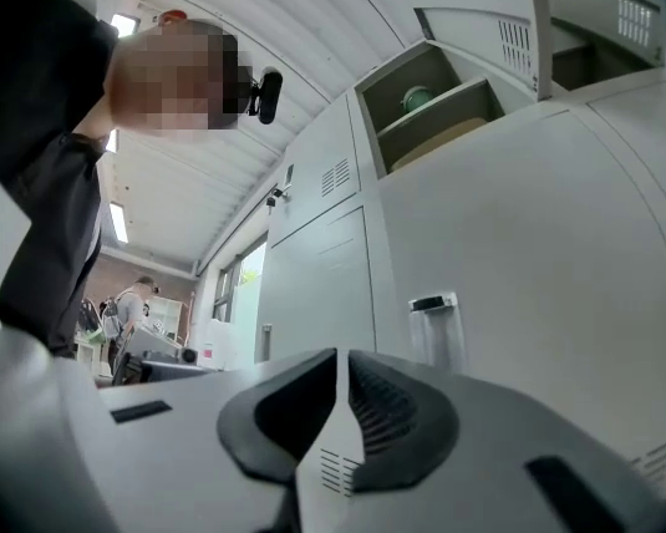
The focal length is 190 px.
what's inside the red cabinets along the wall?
the cabinets are actually light grey, and the open compartment has a greenish round object in it.
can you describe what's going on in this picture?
a gripper's dark jaws point toward light grey metal cabinets, with a person in dark clothes leaning in on the left and someone else in the background.
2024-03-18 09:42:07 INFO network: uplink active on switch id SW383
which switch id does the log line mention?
the log line mentions switch id SW383.
What distance is the handle @ (435, 329) from the camera at? In centimetres, please. Number only.
14.8
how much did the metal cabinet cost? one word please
unknown
